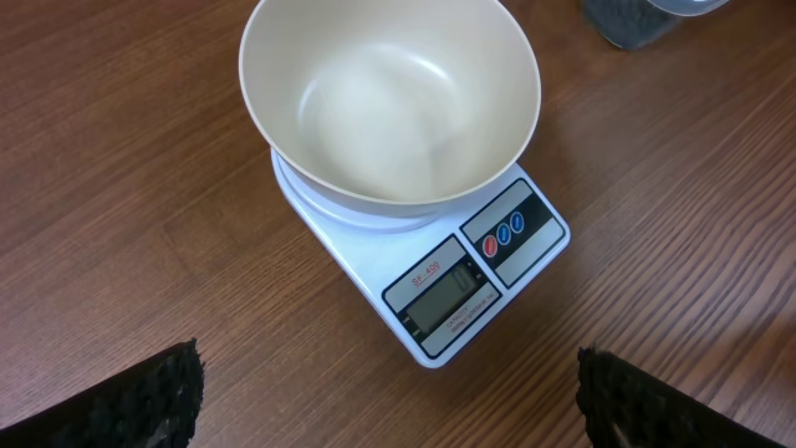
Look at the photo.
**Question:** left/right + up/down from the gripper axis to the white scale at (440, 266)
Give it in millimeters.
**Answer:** 29 mm right, then 75 mm down

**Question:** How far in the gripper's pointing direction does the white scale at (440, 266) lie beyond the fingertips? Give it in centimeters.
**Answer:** 16 cm

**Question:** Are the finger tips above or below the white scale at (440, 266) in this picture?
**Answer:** below

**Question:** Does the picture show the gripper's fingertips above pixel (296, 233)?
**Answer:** no

